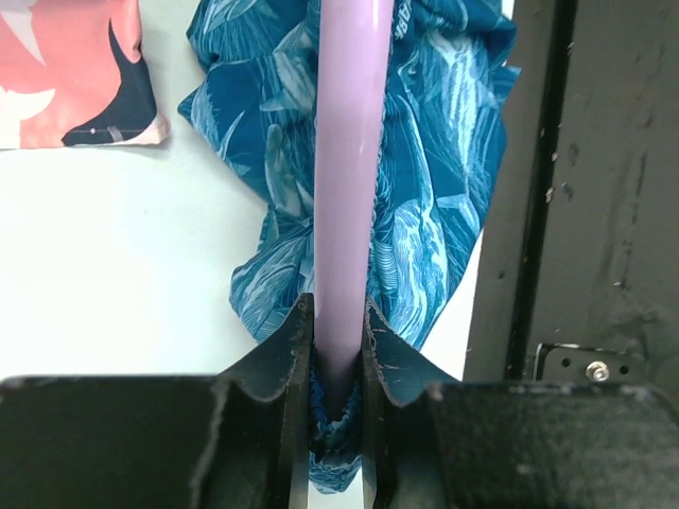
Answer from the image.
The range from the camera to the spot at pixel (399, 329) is 0.180 meters.
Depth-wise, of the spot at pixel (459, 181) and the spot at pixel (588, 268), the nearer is the spot at pixel (459, 181).
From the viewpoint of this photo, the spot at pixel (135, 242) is 0.309 meters away.
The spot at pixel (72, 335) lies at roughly 0.314 meters from the camera.
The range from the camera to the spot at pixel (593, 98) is 0.288 meters.
